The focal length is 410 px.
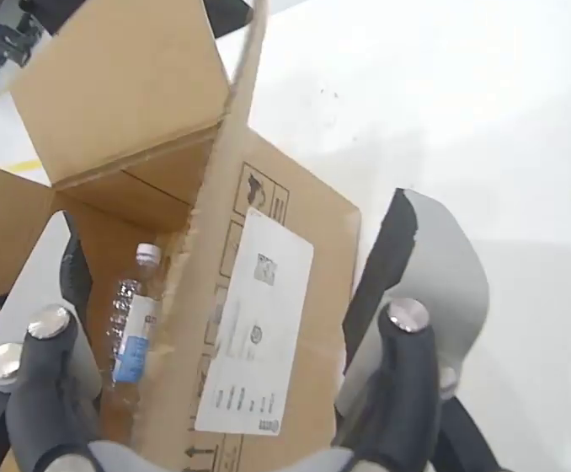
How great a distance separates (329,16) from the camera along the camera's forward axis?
462 millimetres

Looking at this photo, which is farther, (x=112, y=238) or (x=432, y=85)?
(x=112, y=238)

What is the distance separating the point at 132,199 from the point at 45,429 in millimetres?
356

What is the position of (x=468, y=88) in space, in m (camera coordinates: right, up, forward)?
(0.147, 0.120, 0.334)

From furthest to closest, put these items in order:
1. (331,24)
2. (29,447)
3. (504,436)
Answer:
(331,24)
(504,436)
(29,447)

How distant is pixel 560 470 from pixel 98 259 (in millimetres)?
414

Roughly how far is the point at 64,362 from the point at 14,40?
18.891 feet

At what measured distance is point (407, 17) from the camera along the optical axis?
0.393 meters

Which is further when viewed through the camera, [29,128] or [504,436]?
[29,128]

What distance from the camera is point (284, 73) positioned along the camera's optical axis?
19.01 inches

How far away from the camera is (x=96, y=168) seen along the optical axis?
0.349 meters

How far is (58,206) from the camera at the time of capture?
383 millimetres

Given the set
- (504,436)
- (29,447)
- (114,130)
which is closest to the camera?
(29,447)

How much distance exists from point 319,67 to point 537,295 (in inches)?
12.34

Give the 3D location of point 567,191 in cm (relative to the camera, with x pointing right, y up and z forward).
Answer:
(18.0, 2.9, 27.2)

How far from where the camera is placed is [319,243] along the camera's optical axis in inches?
10.80

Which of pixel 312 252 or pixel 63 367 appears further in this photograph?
pixel 312 252

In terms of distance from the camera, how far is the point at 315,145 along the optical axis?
41.7 cm

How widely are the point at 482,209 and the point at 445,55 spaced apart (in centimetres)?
14.8

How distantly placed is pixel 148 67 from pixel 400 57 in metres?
0.239

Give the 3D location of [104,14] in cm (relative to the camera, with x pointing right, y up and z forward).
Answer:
(-13.9, 17.0, 28.2)

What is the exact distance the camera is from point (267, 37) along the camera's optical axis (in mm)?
525

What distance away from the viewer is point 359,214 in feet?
1.057
